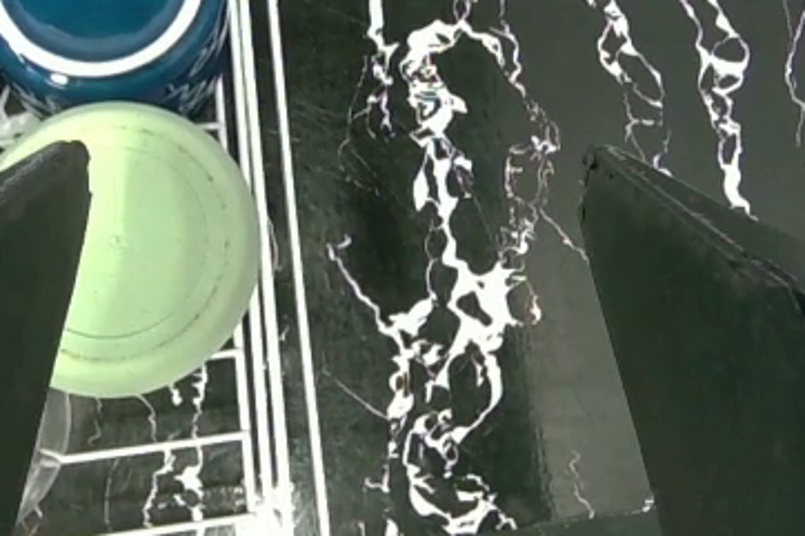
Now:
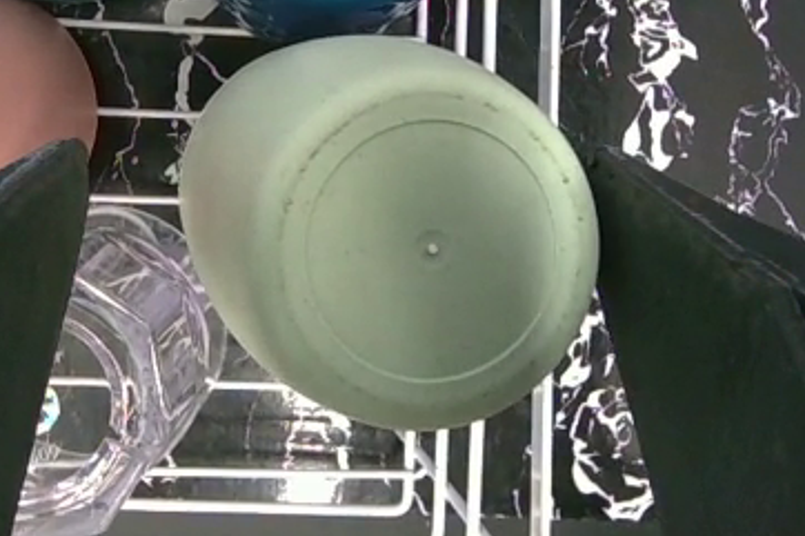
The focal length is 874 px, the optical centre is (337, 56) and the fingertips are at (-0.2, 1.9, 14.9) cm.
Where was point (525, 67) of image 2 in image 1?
[320, 137]
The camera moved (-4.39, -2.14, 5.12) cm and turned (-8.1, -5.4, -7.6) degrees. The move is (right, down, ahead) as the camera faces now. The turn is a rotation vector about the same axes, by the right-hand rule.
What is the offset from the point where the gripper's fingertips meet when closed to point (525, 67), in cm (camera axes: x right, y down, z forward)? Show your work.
Match in image 1: (320, 137)
Lens distortion: small
With the camera's turn undone = (320, 137) rotated by (8.1, 5.4, 7.6) degrees = (400, 16)
Shift in x = 400 - 525 = -125 px
Pixels from centre = 400 - 337 = 63 px
Depth = (focal length * move right - pixels from centre * move ahead) / shift = (874 * (-4.39) - 63 * 5.12) / (-125) = (-3836.86 - 322.56) / (-125) = -4159.42 / (-125) = 33.3 cm
Right of the camera = (x - centre x) * depth / focal length = (525 - 337) * 33.3 / 874 = 7.2 cm
Down from the camera = (y - centre y) * depth / focal length = (67 - 56) * 33.3 / 874 = 0.4 cm
Offset = (right, down, depth) - fingertips = (7.2, 0.4, 33.3) - (-0.2, 1.9, 14.9) = (7.4, -1.5, 18.4) cm
Between the fingers? no
